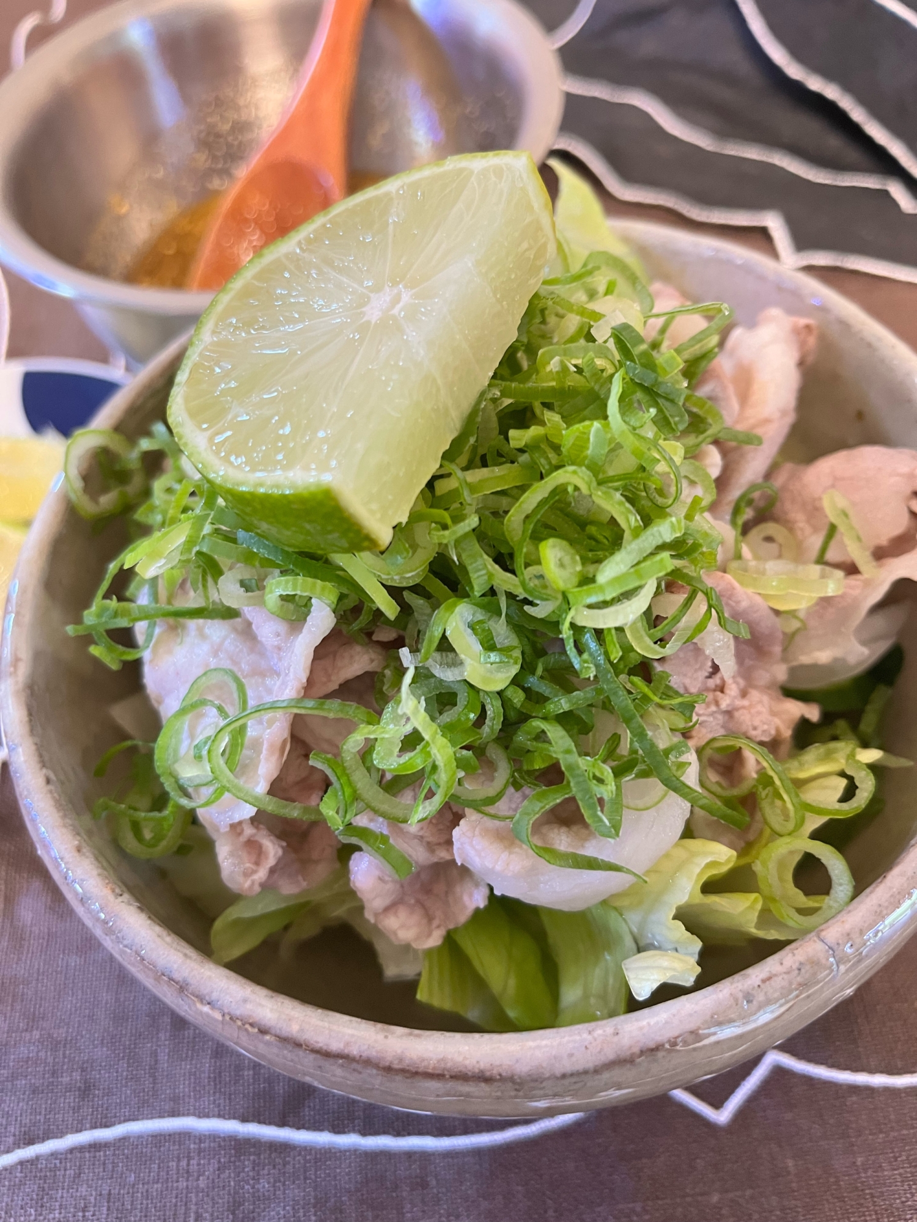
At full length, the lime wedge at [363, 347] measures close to 0.06 m.
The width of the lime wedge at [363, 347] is 0.03 m.
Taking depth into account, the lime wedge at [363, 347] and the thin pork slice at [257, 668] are 0.05 m apart.
